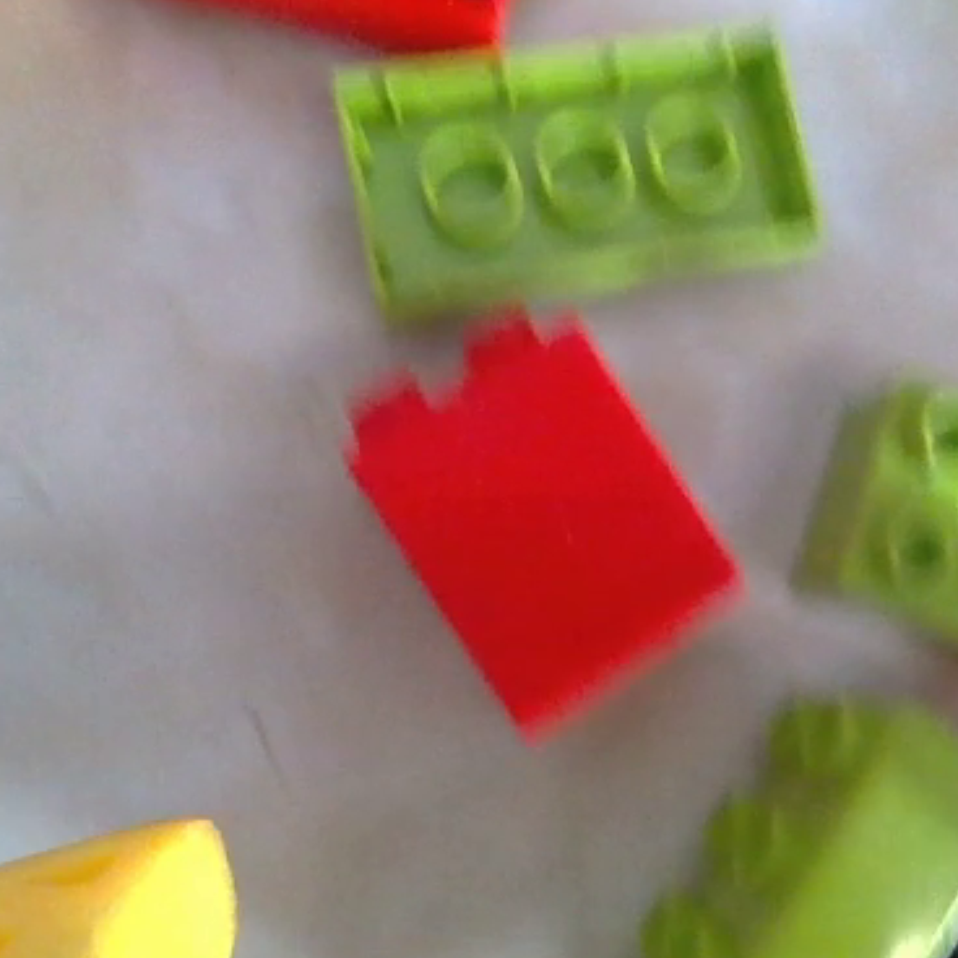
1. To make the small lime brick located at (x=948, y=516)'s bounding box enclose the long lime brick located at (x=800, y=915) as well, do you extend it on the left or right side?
left
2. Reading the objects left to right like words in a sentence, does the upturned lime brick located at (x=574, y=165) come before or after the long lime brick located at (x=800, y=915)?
before
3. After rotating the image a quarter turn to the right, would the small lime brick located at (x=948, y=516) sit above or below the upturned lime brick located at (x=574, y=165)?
below
